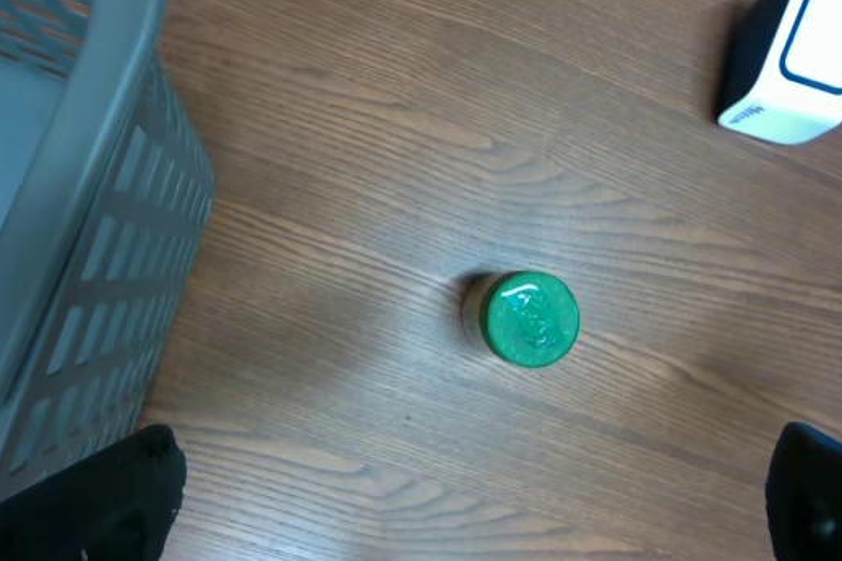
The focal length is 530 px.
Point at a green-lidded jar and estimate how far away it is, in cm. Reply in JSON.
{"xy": [519, 304], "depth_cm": 35.0}
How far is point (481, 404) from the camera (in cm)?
43.3
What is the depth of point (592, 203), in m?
0.454
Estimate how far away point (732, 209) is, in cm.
47.4
